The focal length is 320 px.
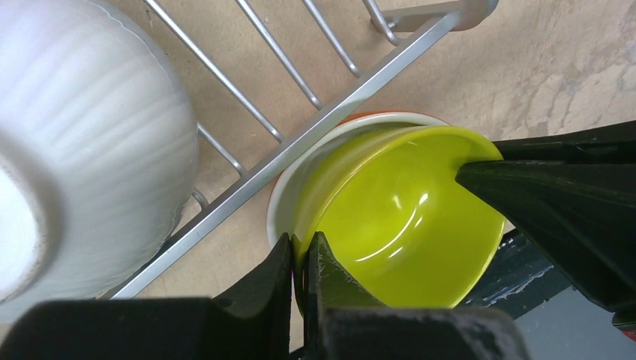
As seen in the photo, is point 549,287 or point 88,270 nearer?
point 88,270

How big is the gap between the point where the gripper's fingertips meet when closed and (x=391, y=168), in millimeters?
58

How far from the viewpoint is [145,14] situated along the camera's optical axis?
151mm

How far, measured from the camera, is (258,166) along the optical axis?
0.133m

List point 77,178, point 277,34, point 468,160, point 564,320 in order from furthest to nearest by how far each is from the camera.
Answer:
1. point 564,320
2. point 277,34
3. point 468,160
4. point 77,178

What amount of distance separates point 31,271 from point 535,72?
30.3 cm

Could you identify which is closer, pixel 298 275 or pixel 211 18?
pixel 298 275

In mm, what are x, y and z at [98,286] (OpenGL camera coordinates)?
(-72, -33, -102)

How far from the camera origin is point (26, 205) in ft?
0.231

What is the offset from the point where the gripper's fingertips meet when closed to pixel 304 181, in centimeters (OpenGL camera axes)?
(-0.1, 2.6, -0.4)

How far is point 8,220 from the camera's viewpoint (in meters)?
0.070

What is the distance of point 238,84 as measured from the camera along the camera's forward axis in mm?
177

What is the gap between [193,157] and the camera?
12.2 centimetres

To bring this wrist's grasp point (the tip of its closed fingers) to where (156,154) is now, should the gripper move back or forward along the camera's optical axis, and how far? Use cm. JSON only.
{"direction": "back", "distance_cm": 5.1}

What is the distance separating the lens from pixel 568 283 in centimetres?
35.7

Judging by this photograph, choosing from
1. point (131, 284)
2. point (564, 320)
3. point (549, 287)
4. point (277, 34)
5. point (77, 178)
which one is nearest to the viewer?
point (77, 178)

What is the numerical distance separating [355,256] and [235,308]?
0.123m

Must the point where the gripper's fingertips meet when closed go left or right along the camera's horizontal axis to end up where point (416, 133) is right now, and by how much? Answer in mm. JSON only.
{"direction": "right", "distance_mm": 44}

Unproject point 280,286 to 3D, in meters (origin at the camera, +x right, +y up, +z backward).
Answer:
(-0.011, -0.027, -0.085)

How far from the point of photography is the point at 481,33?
21.5 centimetres

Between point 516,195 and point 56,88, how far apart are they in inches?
6.26

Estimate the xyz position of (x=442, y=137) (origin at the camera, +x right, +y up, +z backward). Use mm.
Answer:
(53, 20, -141)

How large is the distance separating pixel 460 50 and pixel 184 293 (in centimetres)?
24.8

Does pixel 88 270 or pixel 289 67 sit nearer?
pixel 88 270

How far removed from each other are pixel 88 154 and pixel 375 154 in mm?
87

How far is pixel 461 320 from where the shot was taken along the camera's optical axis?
3.2cm
